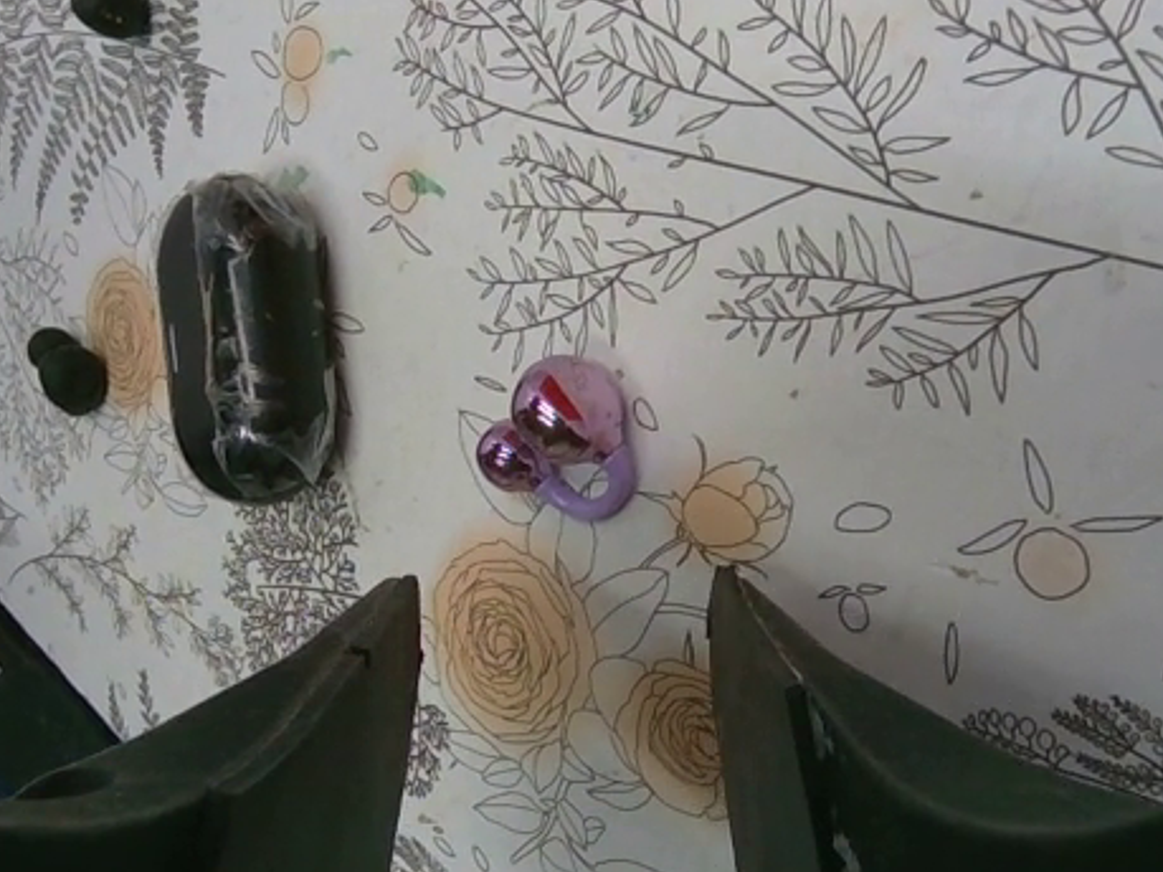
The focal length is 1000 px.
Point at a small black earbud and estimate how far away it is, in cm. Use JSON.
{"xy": [74, 384], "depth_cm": 26.3}
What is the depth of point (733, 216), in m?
0.15
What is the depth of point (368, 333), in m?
0.20
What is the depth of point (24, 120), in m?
0.28
